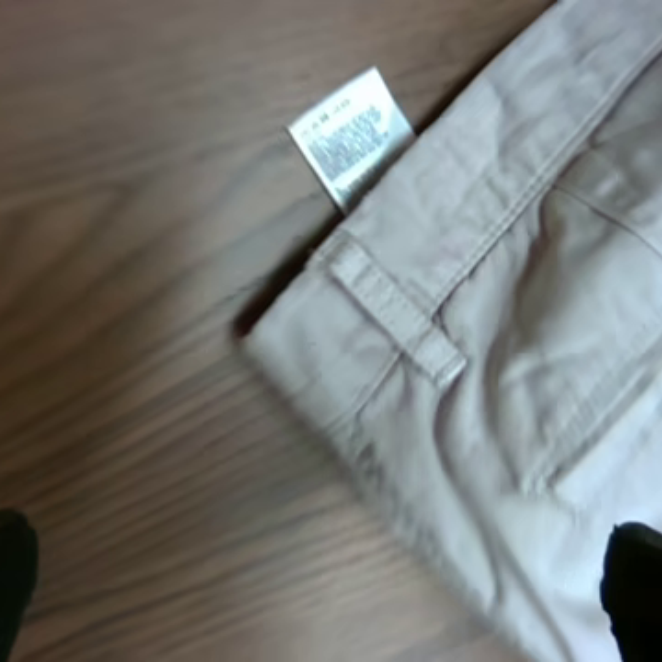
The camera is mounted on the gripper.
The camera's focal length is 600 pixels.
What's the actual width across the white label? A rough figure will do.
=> 38 mm.
